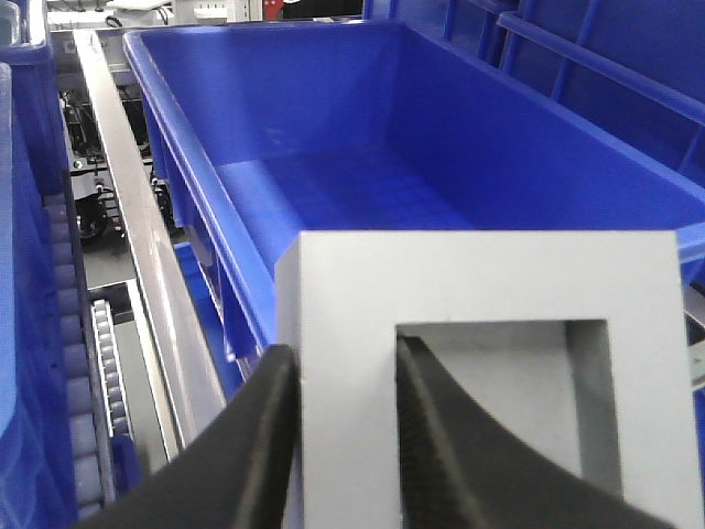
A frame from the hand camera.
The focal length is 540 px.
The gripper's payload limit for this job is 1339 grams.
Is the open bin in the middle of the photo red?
No, the open bin in the middle is blue.

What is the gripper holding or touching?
The dark gripper fingers appear to be holding a smooth white object with rounded corners.

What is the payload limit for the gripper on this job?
1339 grams

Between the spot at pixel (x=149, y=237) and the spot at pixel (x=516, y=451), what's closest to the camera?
the spot at pixel (x=516, y=451)

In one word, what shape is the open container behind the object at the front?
Rectangular

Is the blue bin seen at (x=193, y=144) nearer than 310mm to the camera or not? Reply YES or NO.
NO

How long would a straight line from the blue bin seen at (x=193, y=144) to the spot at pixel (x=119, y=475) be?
243mm

